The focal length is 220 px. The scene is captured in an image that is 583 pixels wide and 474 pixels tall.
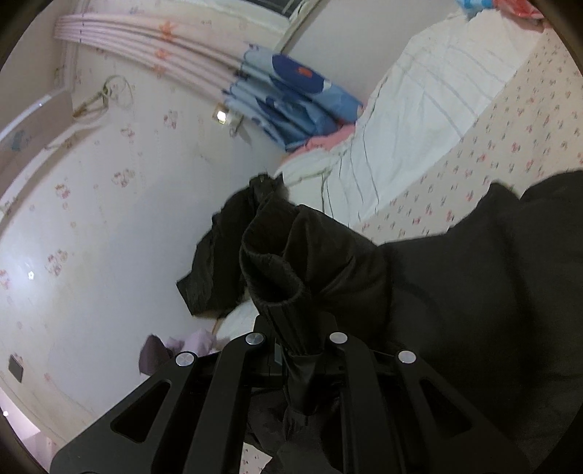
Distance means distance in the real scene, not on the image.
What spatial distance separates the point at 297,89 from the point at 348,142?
9.86 inches

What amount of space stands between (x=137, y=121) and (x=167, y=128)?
25.6cm

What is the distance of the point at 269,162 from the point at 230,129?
0.258 meters

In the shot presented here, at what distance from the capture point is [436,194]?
307 millimetres

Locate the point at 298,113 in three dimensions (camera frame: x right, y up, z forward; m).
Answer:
(0.033, 0.455, 0.733)

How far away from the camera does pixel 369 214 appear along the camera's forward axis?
464 millimetres

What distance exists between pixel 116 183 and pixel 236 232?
2.565 ft

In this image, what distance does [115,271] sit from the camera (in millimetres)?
696

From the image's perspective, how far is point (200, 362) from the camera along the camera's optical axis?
2.72 inches

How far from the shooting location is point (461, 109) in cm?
27.8

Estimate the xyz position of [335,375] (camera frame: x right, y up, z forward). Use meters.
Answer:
(0.016, -0.049, 0.069)

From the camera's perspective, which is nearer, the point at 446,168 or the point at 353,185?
the point at 446,168

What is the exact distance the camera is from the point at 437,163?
32.8 centimetres

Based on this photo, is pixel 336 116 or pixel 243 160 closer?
pixel 336 116

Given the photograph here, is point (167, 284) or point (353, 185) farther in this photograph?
point (167, 284)

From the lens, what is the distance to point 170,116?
0.983 meters

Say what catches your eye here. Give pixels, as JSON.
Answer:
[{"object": "black sleeve cuff", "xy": [277, 270]}]

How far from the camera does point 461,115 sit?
0.279 meters
